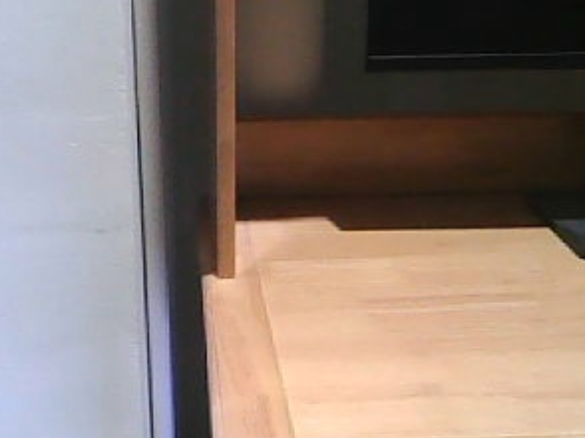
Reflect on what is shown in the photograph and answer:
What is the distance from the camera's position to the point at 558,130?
40.32 inches

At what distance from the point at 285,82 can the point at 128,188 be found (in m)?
0.320

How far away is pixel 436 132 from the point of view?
1.014 m

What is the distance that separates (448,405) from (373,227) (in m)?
0.333

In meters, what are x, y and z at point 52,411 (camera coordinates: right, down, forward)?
(-0.201, 0.161, 0.813)

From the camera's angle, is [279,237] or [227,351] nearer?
[227,351]

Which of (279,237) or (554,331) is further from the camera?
(279,237)

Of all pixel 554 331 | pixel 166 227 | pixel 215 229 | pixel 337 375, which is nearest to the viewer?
pixel 337 375

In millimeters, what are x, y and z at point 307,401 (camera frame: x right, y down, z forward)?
(10, 113, 606)

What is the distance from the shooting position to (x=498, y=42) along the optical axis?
2.791 feet

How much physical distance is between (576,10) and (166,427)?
1.622 feet

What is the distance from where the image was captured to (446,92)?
104.5 centimetres

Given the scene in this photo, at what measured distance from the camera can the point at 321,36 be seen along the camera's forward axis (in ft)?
3.351

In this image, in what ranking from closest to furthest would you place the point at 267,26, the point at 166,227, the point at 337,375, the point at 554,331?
the point at 337,375 < the point at 554,331 < the point at 166,227 < the point at 267,26

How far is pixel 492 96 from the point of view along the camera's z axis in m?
1.047

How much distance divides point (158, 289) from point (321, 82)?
0.324m

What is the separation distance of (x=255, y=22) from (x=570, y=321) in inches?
18.13

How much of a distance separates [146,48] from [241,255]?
0.198 metres

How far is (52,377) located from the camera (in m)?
0.803

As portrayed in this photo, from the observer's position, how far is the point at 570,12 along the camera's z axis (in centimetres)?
85.0

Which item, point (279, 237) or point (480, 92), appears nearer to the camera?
point (279, 237)

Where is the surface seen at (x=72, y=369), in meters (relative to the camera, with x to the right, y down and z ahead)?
(-0.181, 0.124, 0.803)

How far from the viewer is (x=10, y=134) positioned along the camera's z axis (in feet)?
2.419
